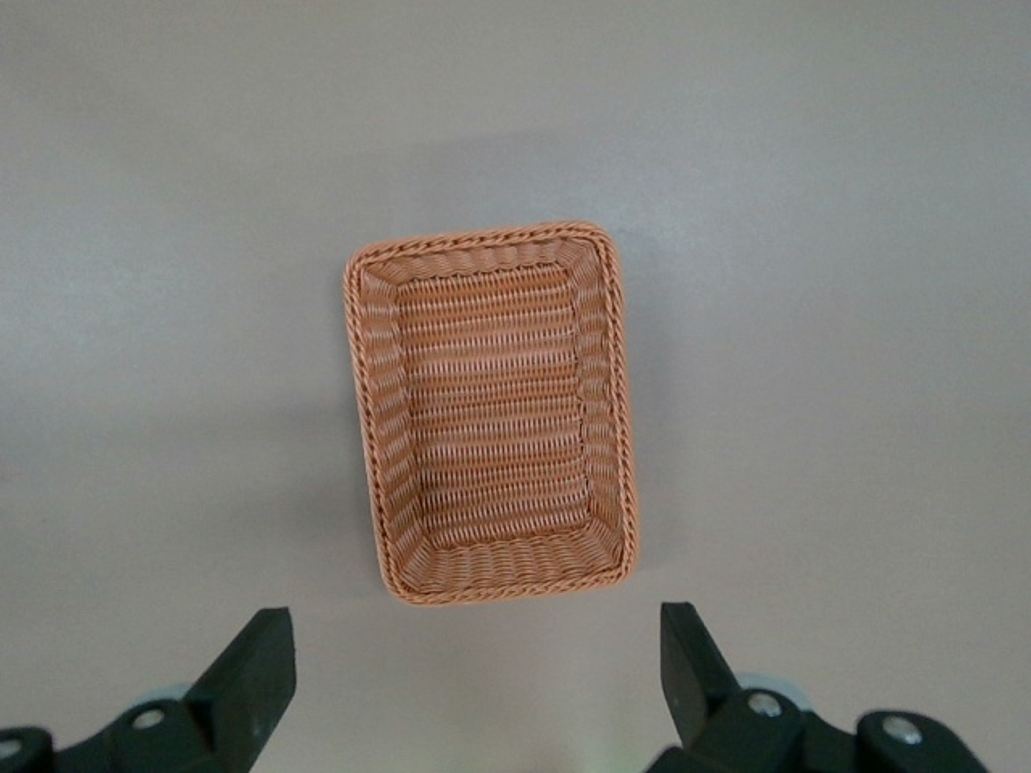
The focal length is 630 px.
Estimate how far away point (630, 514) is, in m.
0.585
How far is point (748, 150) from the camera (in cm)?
59.1
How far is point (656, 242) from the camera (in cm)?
60.3
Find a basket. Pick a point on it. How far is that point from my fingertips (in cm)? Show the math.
Where the fingertips would meet: pixel (478, 616), depth ≈ 16.4 cm
Basket: pixel (488, 355), depth ≈ 61.5 cm
Forward = object depth − fingertip depth = 61.5 − 16.4 = 45.1 cm
Right of the fingertips ≈ -1.9 cm
Down from the fingertips ≈ -9.3 cm
Distance = √(forward² + right² + down²) = √(45.1² + (-1.9)² + (-9.3)²) = 46.1 cm
